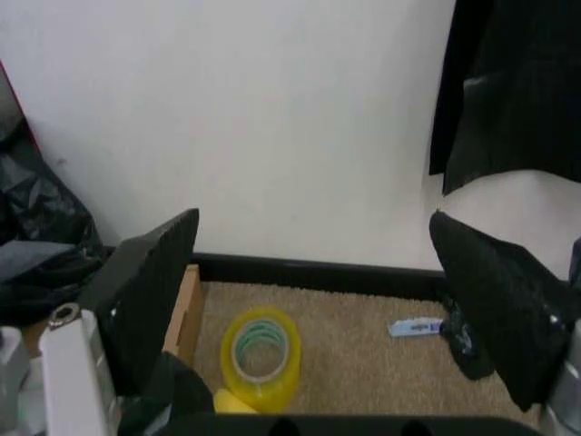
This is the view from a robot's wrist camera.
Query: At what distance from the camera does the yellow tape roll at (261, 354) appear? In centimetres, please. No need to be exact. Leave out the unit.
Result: 50
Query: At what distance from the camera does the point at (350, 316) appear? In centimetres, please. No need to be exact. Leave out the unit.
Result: 54
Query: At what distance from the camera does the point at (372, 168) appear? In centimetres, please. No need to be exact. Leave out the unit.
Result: 45
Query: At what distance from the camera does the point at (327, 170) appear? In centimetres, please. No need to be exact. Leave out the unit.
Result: 46
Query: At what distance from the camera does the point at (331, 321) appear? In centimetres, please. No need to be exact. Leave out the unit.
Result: 53
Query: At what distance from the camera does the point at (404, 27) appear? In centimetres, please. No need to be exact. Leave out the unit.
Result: 36
